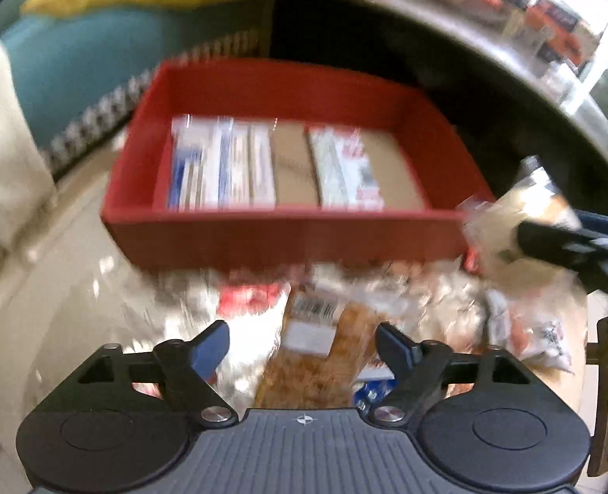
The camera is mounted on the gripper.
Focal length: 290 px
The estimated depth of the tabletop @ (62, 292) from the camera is 171 mm.
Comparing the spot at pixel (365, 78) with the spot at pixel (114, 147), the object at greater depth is the spot at pixel (365, 78).
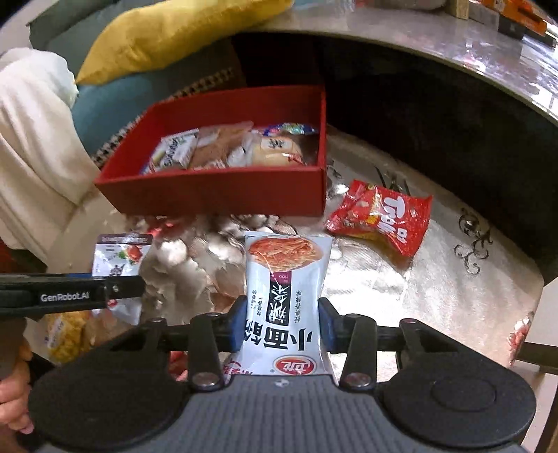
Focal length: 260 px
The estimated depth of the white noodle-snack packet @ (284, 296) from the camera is 139 mm.
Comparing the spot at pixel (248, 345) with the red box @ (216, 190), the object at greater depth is the red box @ (216, 190).
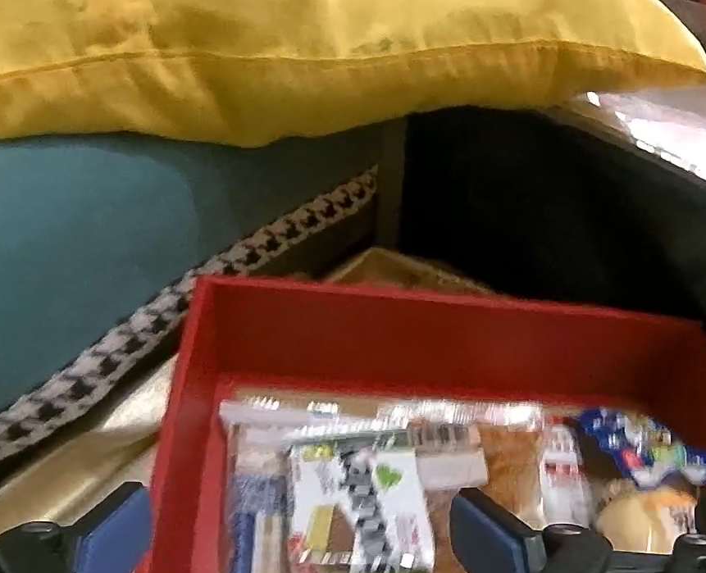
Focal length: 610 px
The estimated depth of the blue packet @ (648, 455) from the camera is 276 mm.
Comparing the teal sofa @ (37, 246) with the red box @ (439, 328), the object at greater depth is the red box.
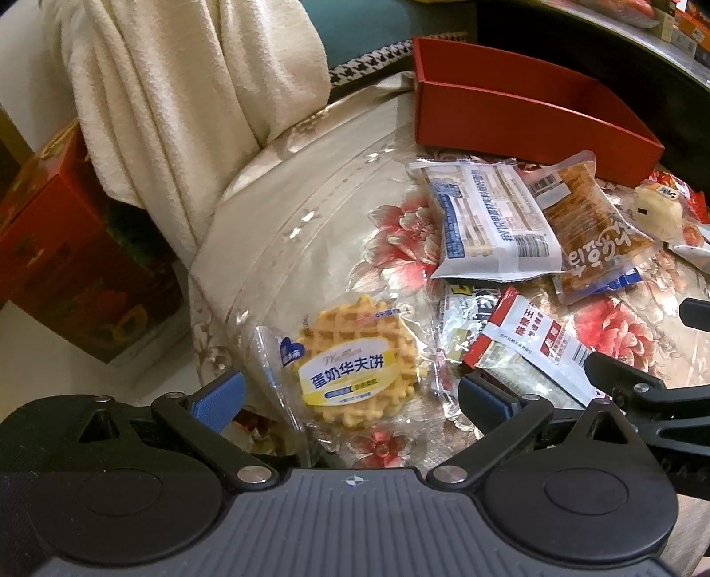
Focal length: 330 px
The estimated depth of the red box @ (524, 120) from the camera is 245 mm.
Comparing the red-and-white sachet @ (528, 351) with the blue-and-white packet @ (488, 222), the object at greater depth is the blue-and-white packet.
